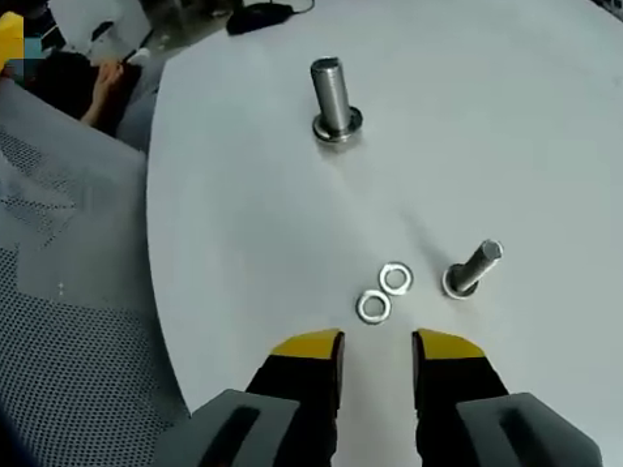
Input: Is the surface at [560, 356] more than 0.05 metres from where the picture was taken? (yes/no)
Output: Yes
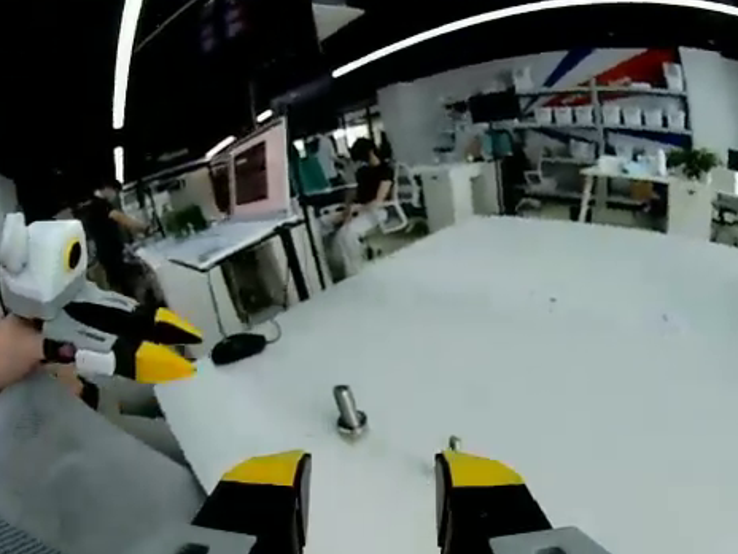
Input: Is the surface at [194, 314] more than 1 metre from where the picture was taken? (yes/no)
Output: Yes
